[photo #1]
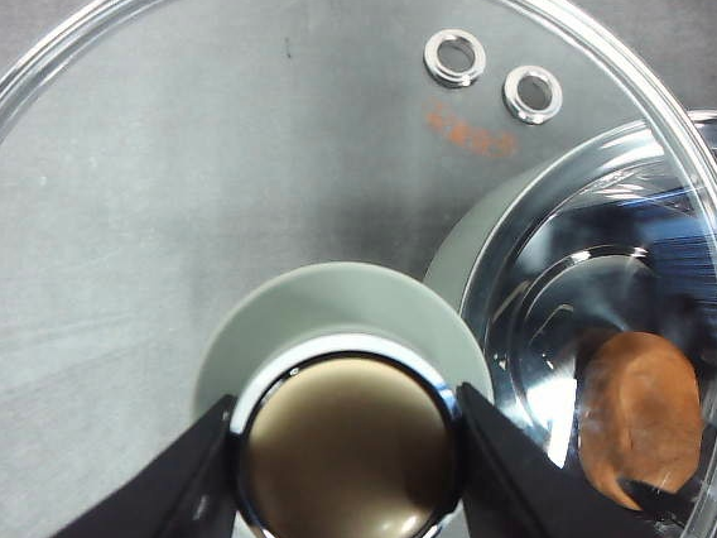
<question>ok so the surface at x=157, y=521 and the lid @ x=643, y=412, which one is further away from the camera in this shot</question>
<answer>lid @ x=643, y=412</answer>
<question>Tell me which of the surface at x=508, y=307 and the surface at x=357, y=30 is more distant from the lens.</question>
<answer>surface at x=357, y=30</answer>
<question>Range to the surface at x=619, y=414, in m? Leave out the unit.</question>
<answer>0.299</answer>
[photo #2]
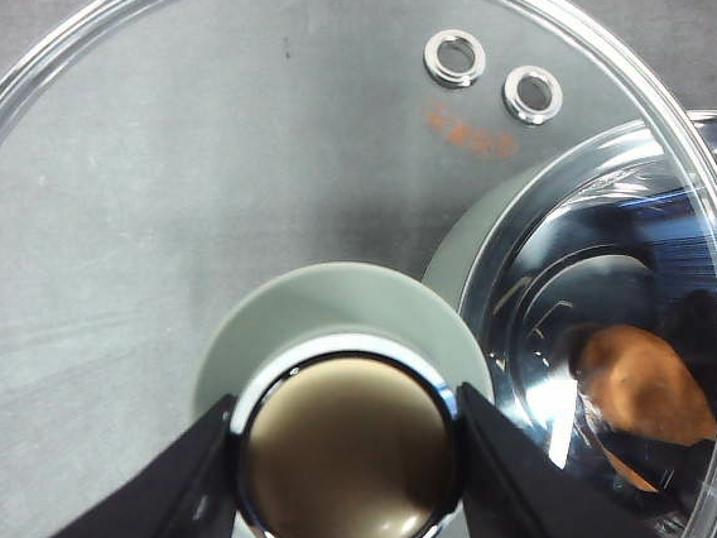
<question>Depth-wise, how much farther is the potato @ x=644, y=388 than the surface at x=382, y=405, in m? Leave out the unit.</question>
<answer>0.219</answer>
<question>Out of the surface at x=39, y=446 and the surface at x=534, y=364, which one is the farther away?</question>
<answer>surface at x=39, y=446</answer>
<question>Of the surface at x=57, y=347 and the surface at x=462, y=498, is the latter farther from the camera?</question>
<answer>Nope</answer>
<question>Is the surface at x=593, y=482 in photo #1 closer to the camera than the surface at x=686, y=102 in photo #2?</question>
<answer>Yep</answer>
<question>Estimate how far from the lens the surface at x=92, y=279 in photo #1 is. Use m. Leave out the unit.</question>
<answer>0.396</answer>
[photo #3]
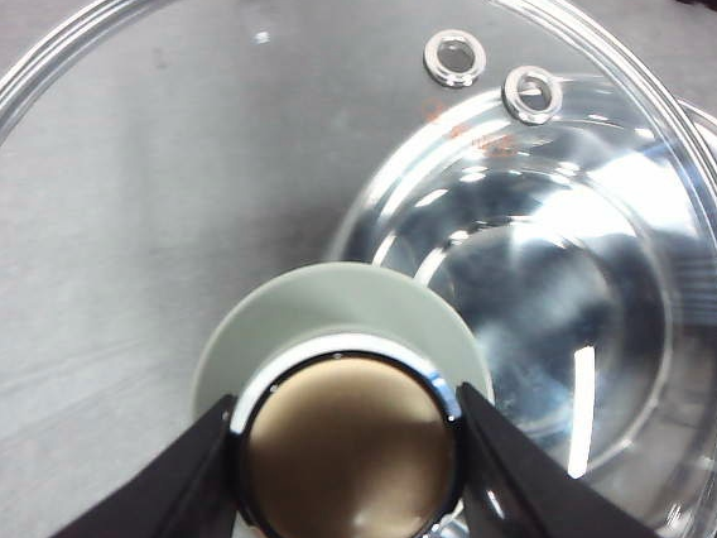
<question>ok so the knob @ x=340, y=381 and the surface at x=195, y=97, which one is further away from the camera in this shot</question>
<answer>surface at x=195, y=97</answer>
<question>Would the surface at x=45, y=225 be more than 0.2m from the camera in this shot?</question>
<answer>Yep</answer>
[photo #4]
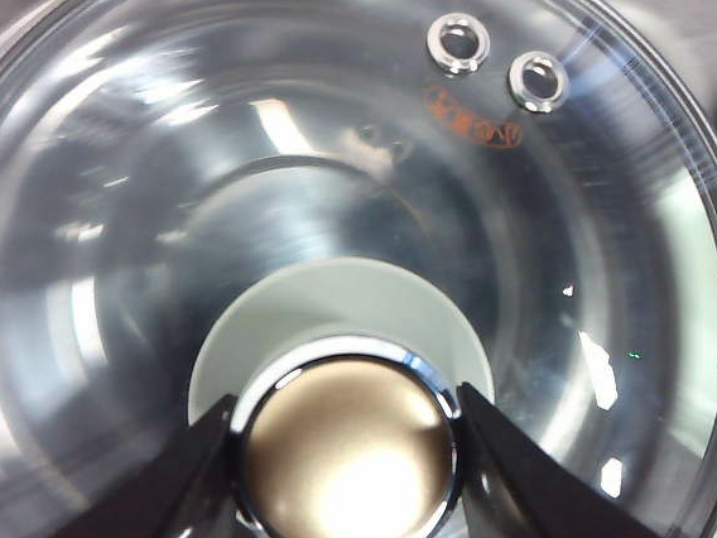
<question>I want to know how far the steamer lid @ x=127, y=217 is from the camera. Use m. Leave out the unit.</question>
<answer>0.218</answer>
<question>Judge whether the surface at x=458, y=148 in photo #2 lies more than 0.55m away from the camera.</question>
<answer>Nope</answer>
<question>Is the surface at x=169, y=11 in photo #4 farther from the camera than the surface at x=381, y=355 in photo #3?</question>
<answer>Yep</answer>
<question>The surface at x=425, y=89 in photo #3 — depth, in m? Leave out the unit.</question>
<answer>0.413</answer>
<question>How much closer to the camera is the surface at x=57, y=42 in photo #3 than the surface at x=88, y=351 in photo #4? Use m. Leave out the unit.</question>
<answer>0.074</answer>
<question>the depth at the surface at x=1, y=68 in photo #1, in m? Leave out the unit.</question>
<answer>0.406</answer>
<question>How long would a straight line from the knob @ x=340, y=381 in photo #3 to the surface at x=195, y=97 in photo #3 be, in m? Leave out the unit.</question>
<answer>0.348</answer>
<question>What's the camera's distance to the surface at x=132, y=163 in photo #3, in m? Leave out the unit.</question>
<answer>0.396</answer>
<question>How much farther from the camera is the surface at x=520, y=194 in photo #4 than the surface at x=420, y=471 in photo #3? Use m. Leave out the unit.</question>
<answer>0.131</answer>
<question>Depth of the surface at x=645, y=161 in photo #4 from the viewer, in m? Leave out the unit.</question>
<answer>0.178</answer>
